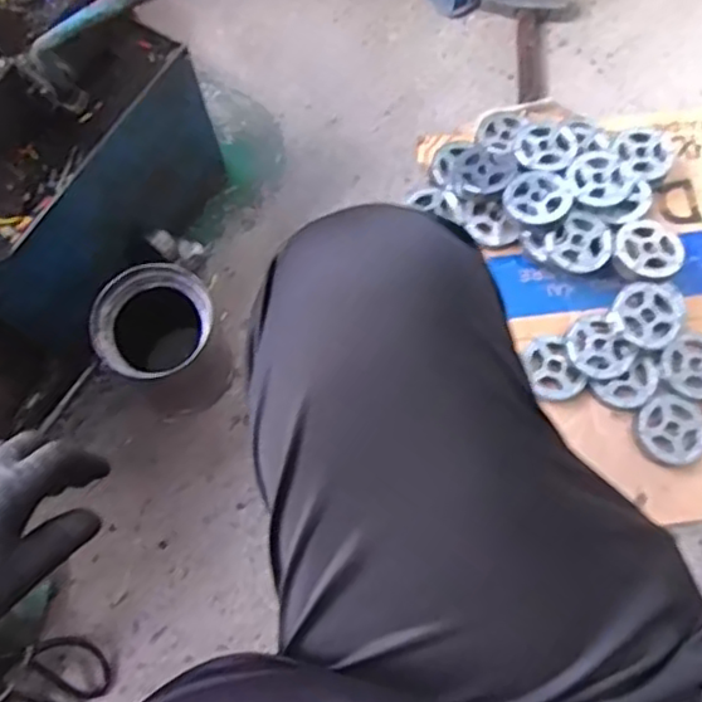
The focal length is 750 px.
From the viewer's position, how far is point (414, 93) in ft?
3.414

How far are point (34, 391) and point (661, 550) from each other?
67.2 centimetres

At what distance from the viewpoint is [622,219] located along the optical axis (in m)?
0.893

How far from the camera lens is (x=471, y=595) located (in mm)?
391

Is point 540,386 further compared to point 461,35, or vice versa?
point 461,35

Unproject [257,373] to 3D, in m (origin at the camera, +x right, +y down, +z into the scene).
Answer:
(-0.053, 0.012, 0.424)

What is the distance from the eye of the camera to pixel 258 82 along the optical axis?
1.046 metres

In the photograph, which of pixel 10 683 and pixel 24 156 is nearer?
pixel 24 156

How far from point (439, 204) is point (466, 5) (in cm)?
33.3

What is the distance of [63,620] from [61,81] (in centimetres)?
56.2

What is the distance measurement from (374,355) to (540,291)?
1.994 feet

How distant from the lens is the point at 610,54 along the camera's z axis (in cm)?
105.6

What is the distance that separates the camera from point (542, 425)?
406 millimetres

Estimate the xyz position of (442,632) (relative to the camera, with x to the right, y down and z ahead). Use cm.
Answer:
(4.6, 14.2, 39.2)

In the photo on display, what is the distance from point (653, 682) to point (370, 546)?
0.177m

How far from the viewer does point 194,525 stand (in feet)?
2.819

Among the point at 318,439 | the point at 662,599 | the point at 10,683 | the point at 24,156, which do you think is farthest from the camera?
the point at 10,683

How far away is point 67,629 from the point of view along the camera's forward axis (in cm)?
82.7

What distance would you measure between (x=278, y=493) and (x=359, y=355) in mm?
100

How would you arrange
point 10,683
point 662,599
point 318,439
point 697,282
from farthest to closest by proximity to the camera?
point 697,282
point 10,683
point 662,599
point 318,439

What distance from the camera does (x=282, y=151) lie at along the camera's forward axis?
101.1cm

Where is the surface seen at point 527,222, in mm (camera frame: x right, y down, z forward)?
(212, -156, 898)

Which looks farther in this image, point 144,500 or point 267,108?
point 267,108
